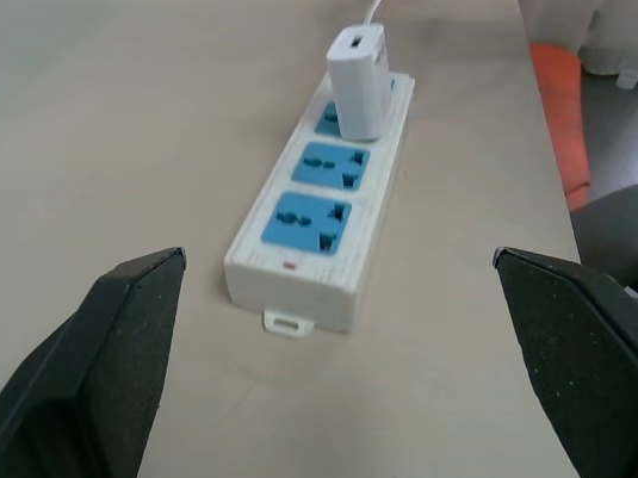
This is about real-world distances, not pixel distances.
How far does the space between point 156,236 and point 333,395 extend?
0.121 metres

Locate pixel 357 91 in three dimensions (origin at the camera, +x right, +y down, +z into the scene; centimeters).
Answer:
(1.8, -7.1, 22.6)

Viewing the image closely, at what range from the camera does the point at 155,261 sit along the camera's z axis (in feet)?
0.285

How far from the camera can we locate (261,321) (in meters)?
0.205

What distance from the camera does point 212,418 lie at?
0.175m

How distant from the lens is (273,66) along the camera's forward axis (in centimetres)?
34.9

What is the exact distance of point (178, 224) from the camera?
24.4 centimetres

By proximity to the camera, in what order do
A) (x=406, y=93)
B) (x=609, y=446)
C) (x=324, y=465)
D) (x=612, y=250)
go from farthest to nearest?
(x=612, y=250), (x=406, y=93), (x=324, y=465), (x=609, y=446)

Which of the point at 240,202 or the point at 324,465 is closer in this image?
the point at 324,465

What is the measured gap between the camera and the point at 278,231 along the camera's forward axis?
20.3cm

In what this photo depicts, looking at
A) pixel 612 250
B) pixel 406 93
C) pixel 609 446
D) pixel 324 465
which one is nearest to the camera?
pixel 609 446

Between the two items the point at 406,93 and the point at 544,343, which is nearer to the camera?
the point at 544,343

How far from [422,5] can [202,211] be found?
294 mm

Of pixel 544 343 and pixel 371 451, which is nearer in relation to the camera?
pixel 544 343

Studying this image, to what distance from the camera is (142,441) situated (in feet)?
0.249

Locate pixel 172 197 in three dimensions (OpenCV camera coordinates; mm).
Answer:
(-81, -23, 257)

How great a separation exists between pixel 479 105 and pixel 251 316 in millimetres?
211

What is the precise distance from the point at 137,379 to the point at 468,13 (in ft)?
1.382

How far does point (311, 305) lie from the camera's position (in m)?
0.198

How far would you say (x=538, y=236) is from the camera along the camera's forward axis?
23.7cm

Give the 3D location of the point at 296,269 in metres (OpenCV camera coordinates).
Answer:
(-0.009, 0.012, 0.190)

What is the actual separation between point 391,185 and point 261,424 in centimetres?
13.7

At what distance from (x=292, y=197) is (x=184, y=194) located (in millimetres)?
76
